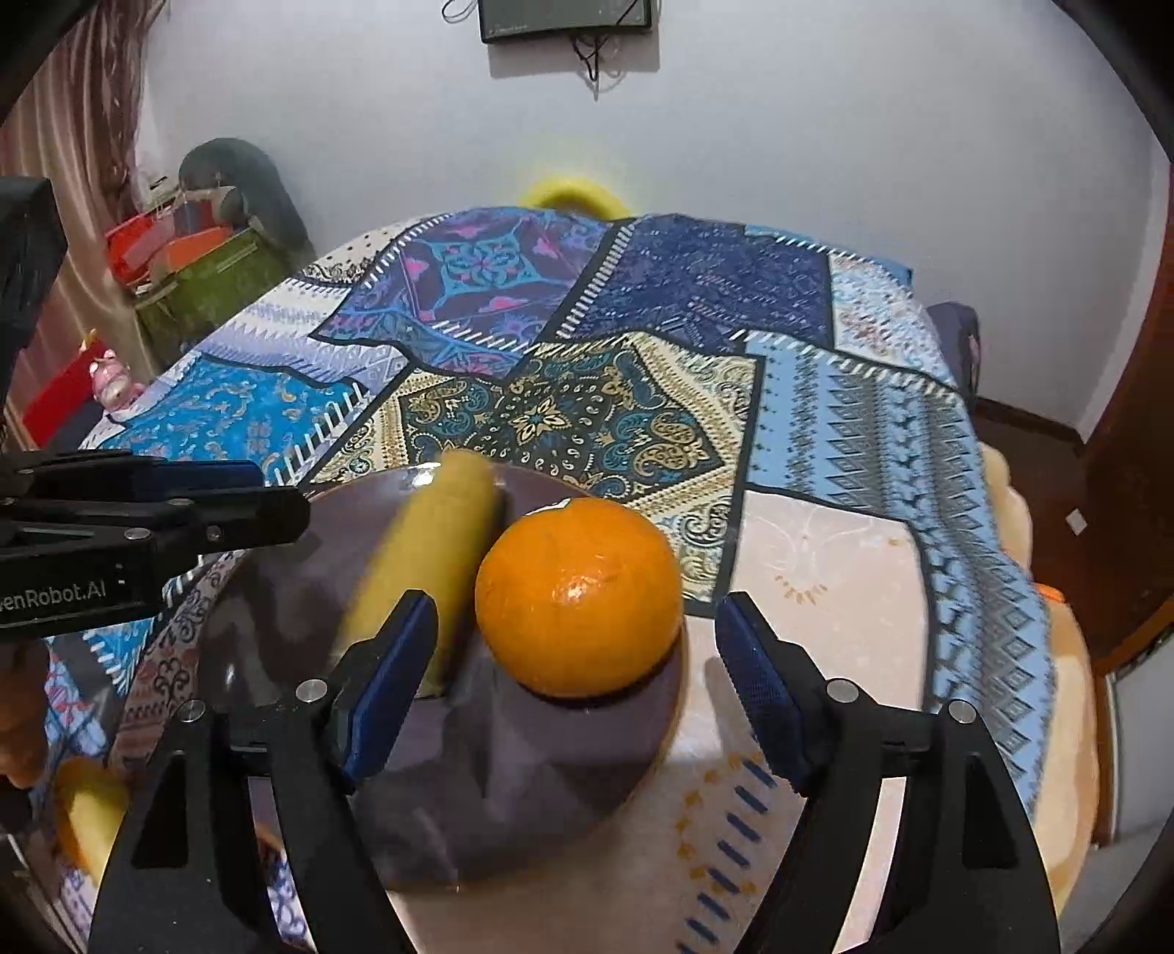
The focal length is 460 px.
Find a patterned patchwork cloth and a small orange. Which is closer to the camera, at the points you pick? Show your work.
Patterned patchwork cloth: pixel (756, 389), depth ~ 25.3 cm
Small orange: pixel (580, 584), depth ~ 11.8 cm
Depths: 11.8 < 25.3
Closer: small orange
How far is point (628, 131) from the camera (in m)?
0.837
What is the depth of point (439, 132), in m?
0.888
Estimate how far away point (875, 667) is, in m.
0.135
